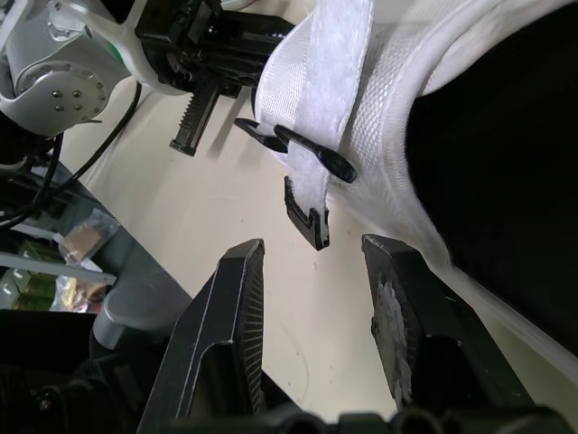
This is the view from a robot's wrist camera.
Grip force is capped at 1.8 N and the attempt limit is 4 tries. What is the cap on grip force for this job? 1.8 N
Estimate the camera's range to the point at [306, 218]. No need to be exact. 98 millimeters
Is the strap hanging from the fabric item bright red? No, it's white.
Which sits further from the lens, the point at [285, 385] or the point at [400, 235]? the point at [285, 385]
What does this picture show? A gripper's open black jaws point toward a white fabric item with a strap and black plastic buckle pieces, while another robot arm's gripper is at the upper left.
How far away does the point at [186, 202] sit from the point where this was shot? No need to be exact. 228 millimeters
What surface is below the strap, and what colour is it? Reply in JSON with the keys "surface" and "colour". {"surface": "tabletop", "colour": "off-white"}
